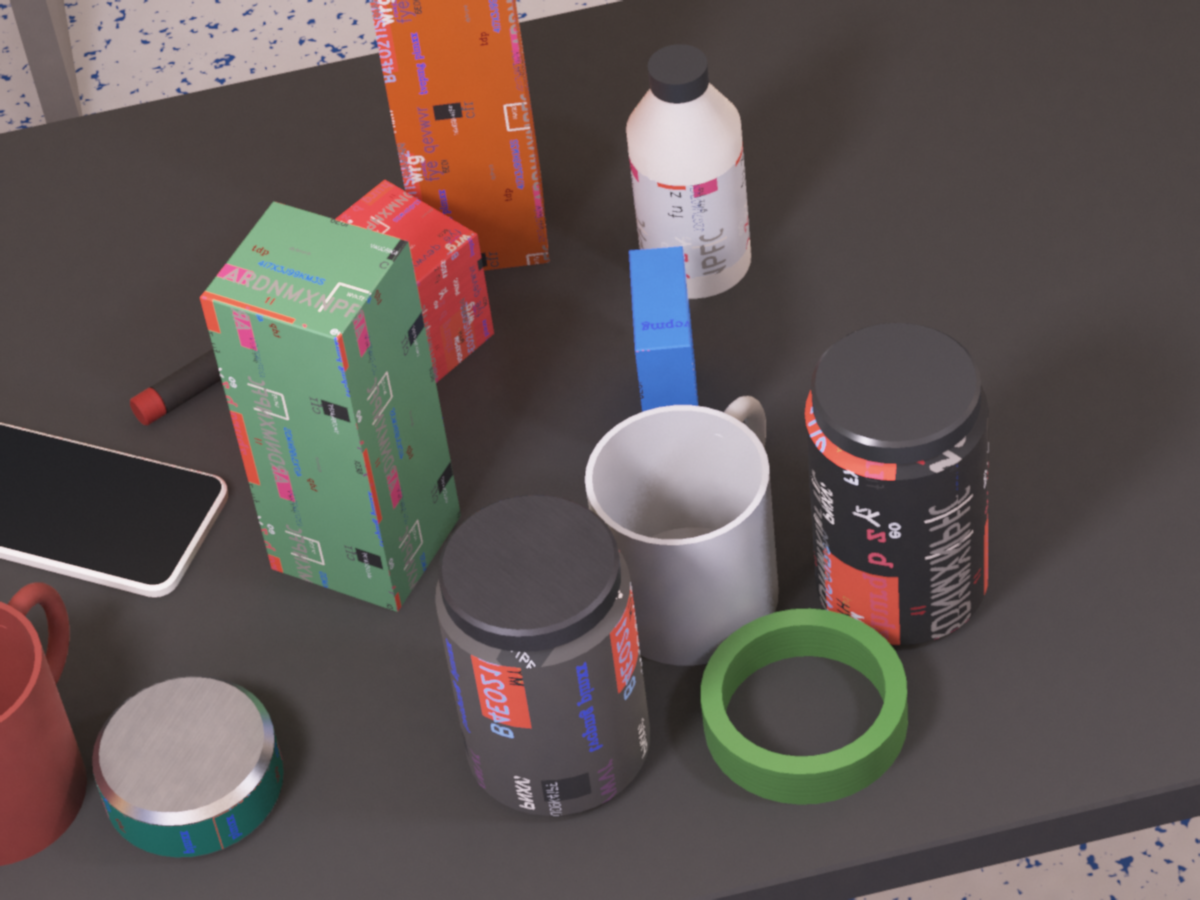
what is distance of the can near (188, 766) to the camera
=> About 1.46 meters.
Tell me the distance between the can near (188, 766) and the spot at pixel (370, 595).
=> The distance is about 0.14 meters.
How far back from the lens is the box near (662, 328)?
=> Estimated at 1.54 meters.
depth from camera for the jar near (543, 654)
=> The camera is 1.38 meters from the jar near (543, 654).
